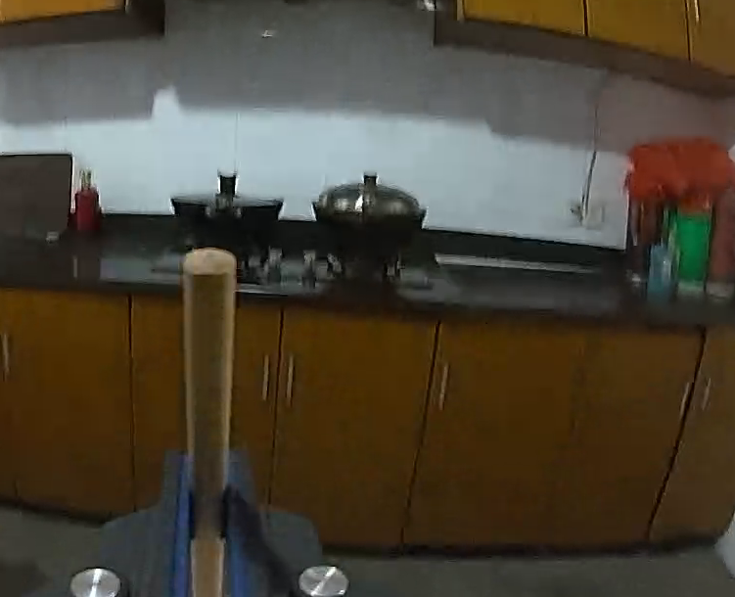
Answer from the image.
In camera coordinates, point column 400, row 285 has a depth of 1.6 metres.
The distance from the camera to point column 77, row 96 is 1.8 metres.
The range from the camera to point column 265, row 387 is 1.5 metres.
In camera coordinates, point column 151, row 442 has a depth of 1.5 metres.
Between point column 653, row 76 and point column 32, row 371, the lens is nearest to point column 32, row 371.
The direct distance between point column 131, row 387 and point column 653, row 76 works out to 2.0 metres.
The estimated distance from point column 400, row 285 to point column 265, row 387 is 0.4 metres.
